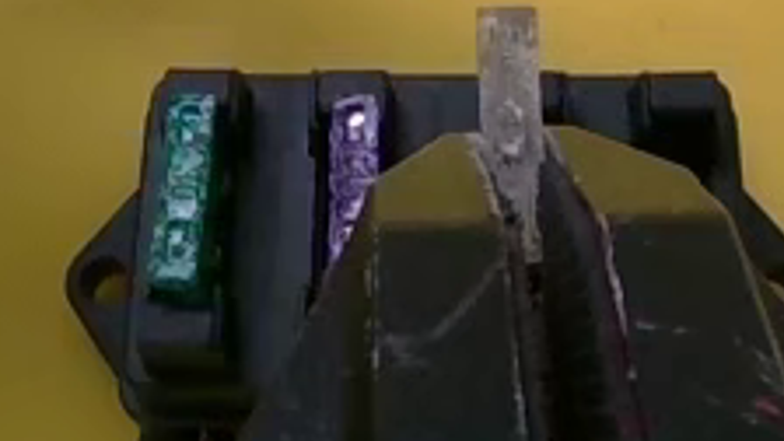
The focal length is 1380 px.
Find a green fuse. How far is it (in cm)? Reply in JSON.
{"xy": [176, 274], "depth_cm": 13.2}
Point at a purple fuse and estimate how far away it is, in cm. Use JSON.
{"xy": [358, 117], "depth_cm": 14.1}
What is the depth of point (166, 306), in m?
0.134
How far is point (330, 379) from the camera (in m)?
0.071
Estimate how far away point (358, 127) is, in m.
0.140
